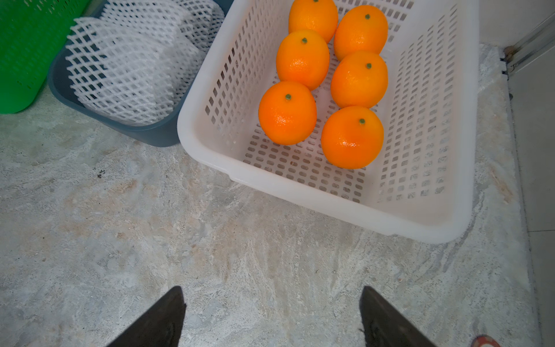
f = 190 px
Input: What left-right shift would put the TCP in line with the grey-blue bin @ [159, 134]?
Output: 13.4 centimeters to the left
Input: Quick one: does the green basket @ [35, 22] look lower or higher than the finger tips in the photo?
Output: higher
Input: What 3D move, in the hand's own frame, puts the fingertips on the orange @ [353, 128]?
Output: 9.9 centimeters to the right, 3.9 centimeters up and 17.3 centimeters forward
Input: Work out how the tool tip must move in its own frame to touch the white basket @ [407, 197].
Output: 15.4 centimeters to the right, 2.2 centimeters down and 12.8 centimeters forward
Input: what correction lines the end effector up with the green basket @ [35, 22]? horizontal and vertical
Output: 32.4 centimeters to the left and 15.4 centimeters up
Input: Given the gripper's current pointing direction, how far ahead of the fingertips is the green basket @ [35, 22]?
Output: about 26.9 centimeters
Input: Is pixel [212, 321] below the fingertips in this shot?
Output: yes
